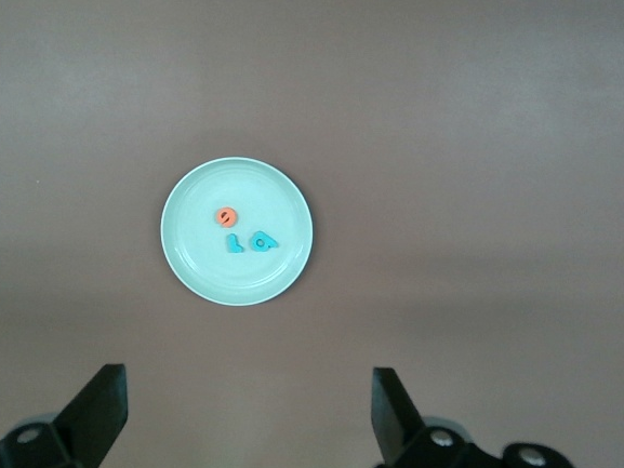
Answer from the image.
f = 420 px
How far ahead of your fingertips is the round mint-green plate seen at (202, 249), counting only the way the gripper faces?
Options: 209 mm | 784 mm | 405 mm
405 mm
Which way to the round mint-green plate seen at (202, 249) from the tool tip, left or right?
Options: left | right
left
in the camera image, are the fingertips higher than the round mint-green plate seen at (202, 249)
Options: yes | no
no
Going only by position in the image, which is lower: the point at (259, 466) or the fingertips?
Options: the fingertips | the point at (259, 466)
the point at (259, 466)
